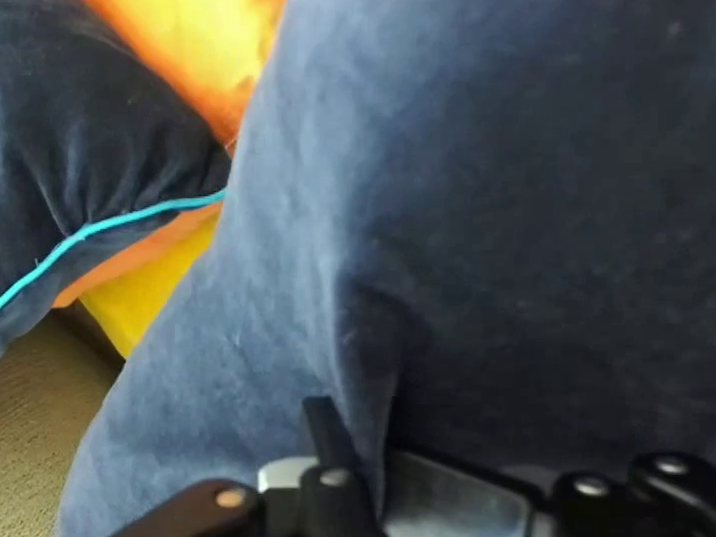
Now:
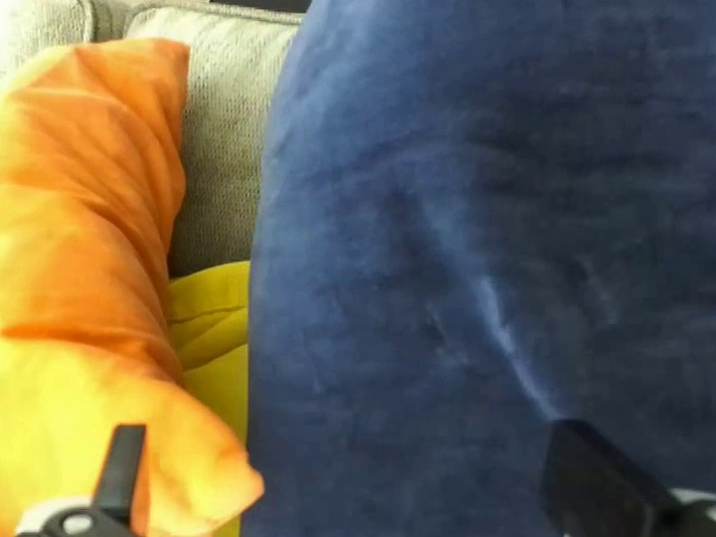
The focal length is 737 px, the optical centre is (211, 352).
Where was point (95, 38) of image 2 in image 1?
out of view
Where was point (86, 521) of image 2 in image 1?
on the gripper
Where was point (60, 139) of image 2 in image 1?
out of view
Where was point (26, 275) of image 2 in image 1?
out of view
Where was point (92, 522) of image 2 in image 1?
on the gripper
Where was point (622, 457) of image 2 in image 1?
on the gripper
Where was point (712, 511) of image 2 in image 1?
on the gripper
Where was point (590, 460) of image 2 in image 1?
on the gripper
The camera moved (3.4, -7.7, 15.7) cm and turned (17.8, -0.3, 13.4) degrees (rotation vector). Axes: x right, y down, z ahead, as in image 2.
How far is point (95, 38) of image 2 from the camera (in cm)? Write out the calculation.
In image 1: out of view, so can't triangulate
Estimated depth ≈ 55.6 cm
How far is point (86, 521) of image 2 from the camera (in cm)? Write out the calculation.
In image 1: it moves with the camera, so can't triangulate
Estimated depth ≈ 11.5 cm
